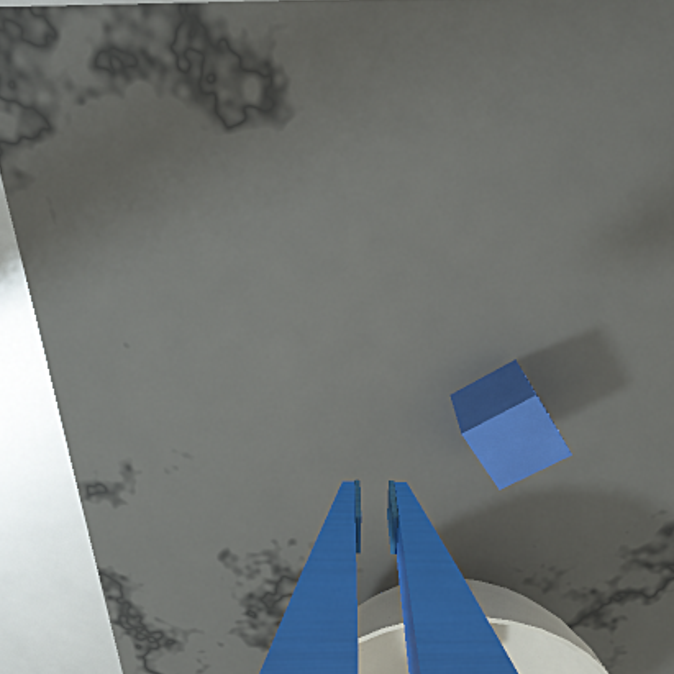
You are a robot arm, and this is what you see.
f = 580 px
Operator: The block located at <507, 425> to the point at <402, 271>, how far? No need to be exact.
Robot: 86mm.
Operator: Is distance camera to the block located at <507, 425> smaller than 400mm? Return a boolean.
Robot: True
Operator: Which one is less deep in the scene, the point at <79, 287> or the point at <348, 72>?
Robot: The point at <348, 72>.
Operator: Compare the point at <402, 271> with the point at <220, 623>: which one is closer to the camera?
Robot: The point at <402, 271>.
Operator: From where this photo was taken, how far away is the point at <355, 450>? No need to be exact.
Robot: 315mm.
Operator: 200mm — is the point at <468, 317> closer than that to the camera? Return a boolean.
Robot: False
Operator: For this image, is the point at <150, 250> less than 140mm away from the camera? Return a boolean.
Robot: False
